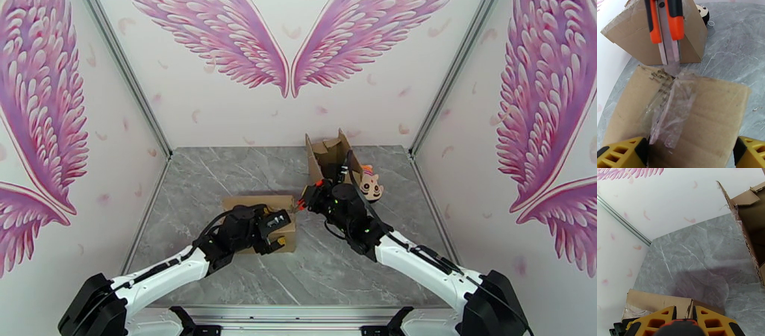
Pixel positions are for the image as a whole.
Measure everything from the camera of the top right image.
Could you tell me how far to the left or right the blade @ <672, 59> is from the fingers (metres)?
Left 0.019 metres
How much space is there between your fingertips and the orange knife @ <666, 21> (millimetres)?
About 104 millimetres
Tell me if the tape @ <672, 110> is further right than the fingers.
No
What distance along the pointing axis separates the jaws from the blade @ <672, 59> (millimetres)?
About 42 millimetres
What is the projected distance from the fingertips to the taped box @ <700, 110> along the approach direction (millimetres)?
About 10 millimetres
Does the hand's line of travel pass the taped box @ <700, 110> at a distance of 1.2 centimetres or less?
No
